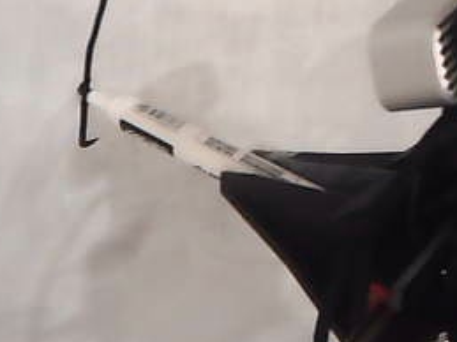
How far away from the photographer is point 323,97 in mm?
437

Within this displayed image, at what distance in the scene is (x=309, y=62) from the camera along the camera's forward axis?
1.378 feet

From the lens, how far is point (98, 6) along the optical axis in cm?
33.2

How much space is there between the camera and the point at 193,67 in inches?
14.74

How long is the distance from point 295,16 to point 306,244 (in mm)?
165

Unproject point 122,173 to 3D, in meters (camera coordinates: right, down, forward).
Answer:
(-0.049, 0.001, 0.374)

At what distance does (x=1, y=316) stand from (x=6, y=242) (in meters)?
0.04

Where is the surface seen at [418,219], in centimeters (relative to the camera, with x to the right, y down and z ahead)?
(6.0, 1.5, 25.4)

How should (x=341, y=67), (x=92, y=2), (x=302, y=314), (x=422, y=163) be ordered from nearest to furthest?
(x=422, y=163) → (x=92, y=2) → (x=341, y=67) → (x=302, y=314)

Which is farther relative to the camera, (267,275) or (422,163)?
(267,275)

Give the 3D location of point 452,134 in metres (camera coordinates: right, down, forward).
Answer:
(0.074, -0.012, 0.263)

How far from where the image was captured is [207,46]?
375mm

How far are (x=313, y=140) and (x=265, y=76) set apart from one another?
0.191ft

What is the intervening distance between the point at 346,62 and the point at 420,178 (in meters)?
0.18

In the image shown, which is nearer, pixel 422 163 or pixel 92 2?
pixel 422 163

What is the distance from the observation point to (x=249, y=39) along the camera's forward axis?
1.277 ft

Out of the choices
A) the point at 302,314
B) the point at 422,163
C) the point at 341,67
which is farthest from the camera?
the point at 302,314

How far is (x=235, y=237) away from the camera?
43.8 cm

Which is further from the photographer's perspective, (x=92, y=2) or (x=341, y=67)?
(x=341, y=67)

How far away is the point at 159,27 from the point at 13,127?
0.08 metres

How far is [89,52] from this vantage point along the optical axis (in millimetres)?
338

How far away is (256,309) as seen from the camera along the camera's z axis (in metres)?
0.47

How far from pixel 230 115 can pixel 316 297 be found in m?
0.15
